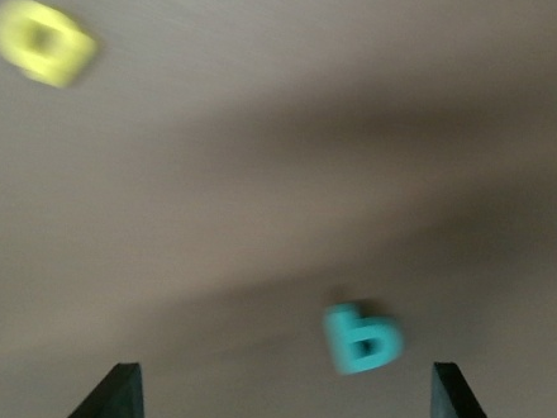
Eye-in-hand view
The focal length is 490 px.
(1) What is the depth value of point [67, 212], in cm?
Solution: I'd estimate 21.0 cm.
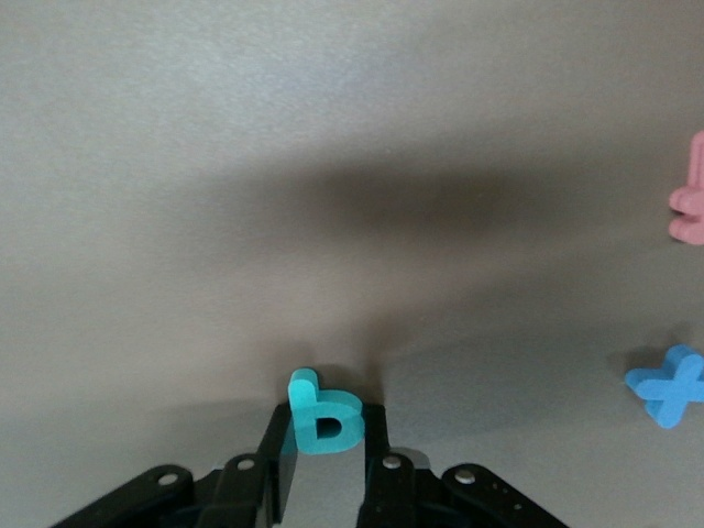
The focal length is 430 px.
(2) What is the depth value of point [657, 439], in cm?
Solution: I'd estimate 16.3 cm.
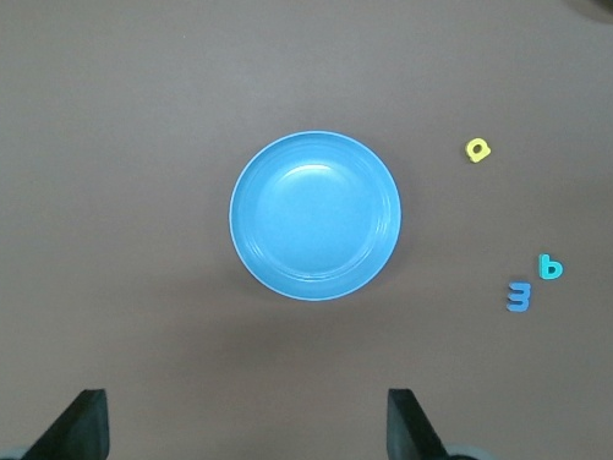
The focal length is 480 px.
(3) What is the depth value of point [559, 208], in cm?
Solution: I'd estimate 59.1 cm.
